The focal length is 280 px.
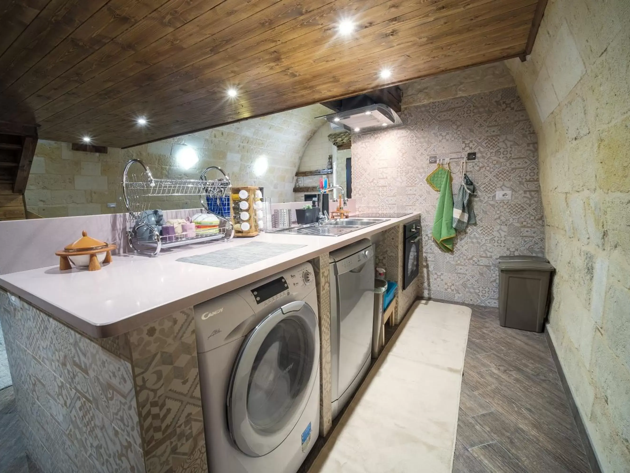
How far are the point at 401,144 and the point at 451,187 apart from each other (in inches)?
29.1

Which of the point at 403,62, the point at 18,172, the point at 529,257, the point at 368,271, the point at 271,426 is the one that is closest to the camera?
the point at 271,426

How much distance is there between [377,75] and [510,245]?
208 centimetres

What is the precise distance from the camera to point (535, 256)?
8.74ft

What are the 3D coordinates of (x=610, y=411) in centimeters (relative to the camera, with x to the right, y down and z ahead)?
(112, 66, 110)

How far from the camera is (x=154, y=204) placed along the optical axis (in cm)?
478

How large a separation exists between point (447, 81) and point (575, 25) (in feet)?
6.05

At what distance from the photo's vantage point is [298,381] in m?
1.16

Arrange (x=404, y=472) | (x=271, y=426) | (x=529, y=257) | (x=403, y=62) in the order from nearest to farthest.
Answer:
(x=271, y=426) < (x=404, y=472) < (x=403, y=62) < (x=529, y=257)

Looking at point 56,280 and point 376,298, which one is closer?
point 56,280

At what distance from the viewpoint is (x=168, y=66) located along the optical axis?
6.67ft

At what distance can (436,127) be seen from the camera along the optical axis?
9.93ft

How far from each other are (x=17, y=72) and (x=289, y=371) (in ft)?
9.62

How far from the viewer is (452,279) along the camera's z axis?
316cm

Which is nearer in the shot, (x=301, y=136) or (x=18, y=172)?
(x=18, y=172)

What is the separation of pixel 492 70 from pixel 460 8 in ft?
5.07

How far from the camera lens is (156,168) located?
4.58 m

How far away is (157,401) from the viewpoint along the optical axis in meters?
0.62

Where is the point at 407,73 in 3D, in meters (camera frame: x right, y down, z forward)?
(0.75, -1.33, 2.29)

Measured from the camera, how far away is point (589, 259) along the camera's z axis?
4.67 ft

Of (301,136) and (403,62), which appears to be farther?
(301,136)

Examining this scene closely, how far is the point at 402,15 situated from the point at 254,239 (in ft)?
4.92

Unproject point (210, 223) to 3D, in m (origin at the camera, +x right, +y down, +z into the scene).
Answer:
(-0.58, -0.07, 1.50)
